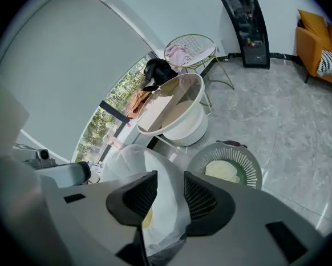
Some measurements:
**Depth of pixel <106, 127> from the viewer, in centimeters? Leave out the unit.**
113.4

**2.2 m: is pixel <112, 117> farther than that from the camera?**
no

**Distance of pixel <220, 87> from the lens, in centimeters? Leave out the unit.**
89.8

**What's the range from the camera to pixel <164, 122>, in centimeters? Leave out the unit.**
49.4

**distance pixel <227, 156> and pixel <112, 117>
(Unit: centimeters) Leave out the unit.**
135.3

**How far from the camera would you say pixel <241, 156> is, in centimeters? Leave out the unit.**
31.9

